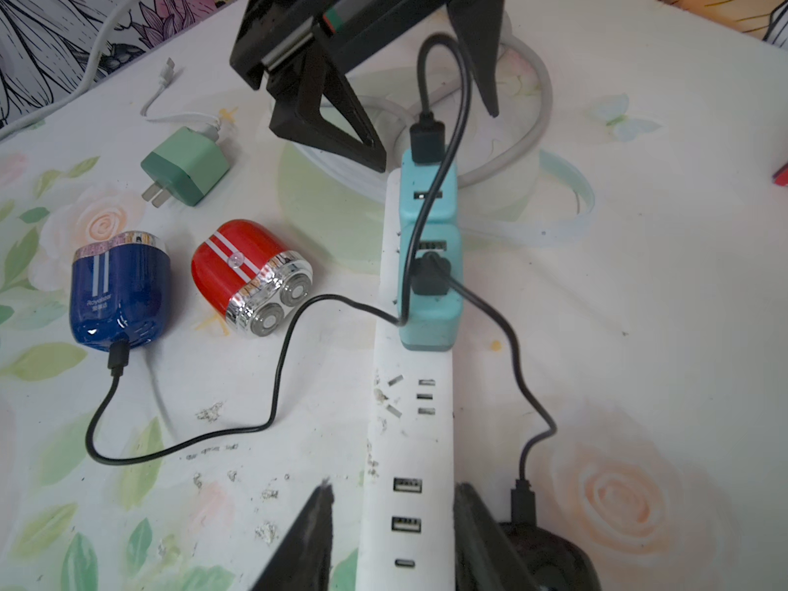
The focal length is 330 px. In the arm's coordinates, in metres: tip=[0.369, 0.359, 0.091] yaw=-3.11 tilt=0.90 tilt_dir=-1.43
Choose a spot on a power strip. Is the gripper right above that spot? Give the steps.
Power strip: at (413, 434)
Spot straight below the gripper: (411, 489)
Offset right in the image ≈ 0.002 m
Offset up in the image ≈ 0.021 m
Image right, in the arm's axes = (cos(yaw), sin(yaw)) = (cos(-3.11), sin(-3.11)) = (-1.000, -0.032)
Image up, in the arm's axes = (-sin(yaw), cos(yaw)) = (0.032, -1.000)
Move = offset right × image right + offset up × image up = 0.002 × (-1.000, -0.032) + 0.021 × (0.032, -1.000) = (-0.001, -0.021) m
Target = tip + move = (0.369, 0.359) + (-0.001, -0.021) = (0.368, 0.338) m
Distance to move = √((-0.001)² + (-0.021)²) = 0.021 m
Lined up (within 0.02 m)? 0.021 ≥ 0.02, so no
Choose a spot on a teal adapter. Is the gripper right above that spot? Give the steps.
Teal adapter: at (445, 208)
Spot straight below the gripper: (411, 489)
Offset right in the image ≈ 0.020 m
Offset up in the image ≈ 0.101 m
Image right, in the arm's axes = (cos(yaw), sin(yaw)) = (cos(-3.11), sin(-3.11)) = (-1.000, -0.032)
Image up, in the arm's axes = (-sin(yaw), cos(yaw)) = (0.032, -1.000)
Move = offset right × image right + offset up × image up = 0.020 × (-1.000, -0.032) + 0.101 × (0.032, -1.000) = (-0.017, -0.102) m
Target = tip + move = (0.369, 0.359) + (-0.017, -0.102) = (0.352, 0.257) m
Distance to move = √((-0.017)² + (-0.102)²) = 0.103 m
Lined up (within 0.02 m)? 0.103 ≥ 0.02, so no
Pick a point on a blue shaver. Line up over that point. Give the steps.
Blue shaver: at (120, 292)
Spot straight below the gripper: (411, 489)
Offset right in the image ≈ -0.173 m
Offset up in the image ≈ 0.097 m
Image right, in the arm's axes = (cos(yaw), sin(yaw)) = (cos(-3.11), sin(-3.11)) = (-1.000, -0.032)
Image up, in the arm's axes = (-sin(yaw), cos(yaw)) = (0.032, -1.000)
Move = offset right × image right + offset up × image up = -0.173 × (-1.000, -0.032) + 0.097 × (0.032, -1.000) = (0.176, -0.091) m
Target = tip + move = (0.369, 0.359) + (0.176, -0.091) = (0.545, 0.268) m
Distance to move = √(0.176² + (-0.091)²) = 0.198 m
Lined up before the move (within 0.02 m)? 0.198 ≥ 0.02, so no
